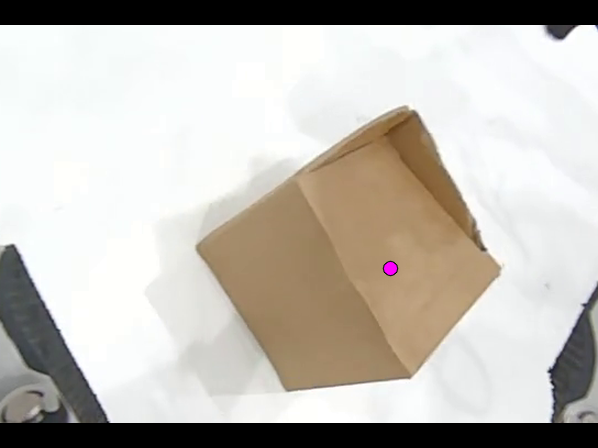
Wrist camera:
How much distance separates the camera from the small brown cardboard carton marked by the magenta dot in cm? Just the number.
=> 19.6
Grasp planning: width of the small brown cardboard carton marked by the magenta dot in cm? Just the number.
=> 10.8
